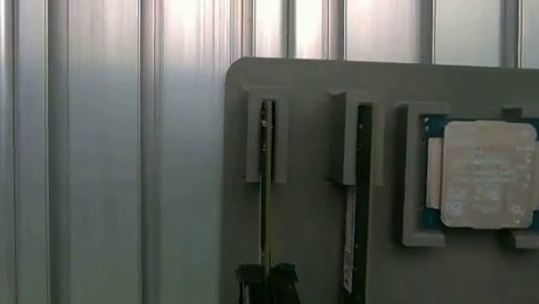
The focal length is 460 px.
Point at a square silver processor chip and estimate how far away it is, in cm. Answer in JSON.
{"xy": [492, 158], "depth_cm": 18.2}
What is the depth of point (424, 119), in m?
0.185
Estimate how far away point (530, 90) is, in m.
0.198
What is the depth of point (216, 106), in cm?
19.9
